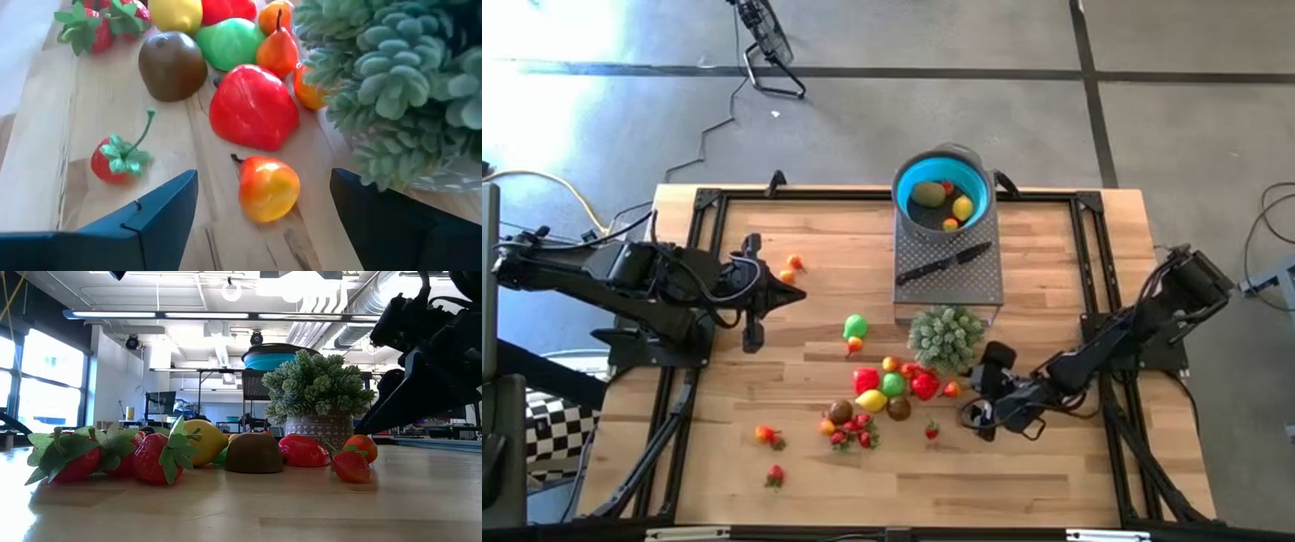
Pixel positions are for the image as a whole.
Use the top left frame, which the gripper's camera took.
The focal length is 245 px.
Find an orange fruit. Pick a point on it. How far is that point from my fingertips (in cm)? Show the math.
Where the fingertips would meet: at (269, 176), depth ≈ 10.9 cm
Orange fruit: at (268, 189), depth ≈ 11.4 cm
Forward = object depth − fingertip depth = 11.4 − 10.9 = 0.5 cm
Right of the fingertips ≈ 0.0 cm
Down from the fingertips ≈ 0.7 cm
Distance = √(forward² + right² + down²) = √(0.5² + 0.0² + 0.7²) = 0.9 cm
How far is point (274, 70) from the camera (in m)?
0.171
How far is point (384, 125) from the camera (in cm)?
7.0
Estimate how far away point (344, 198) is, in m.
0.093
